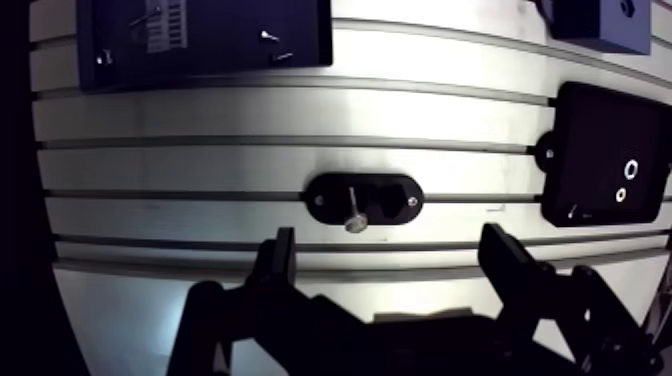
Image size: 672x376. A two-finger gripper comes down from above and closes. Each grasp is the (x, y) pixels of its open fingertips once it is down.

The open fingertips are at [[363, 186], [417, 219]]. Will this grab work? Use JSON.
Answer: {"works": false, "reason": "slips"}

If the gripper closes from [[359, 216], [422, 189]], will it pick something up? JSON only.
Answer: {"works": false, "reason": "finger_hits_object"}

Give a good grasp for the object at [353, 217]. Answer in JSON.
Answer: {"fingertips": [[331, 239], [410, 172]]}

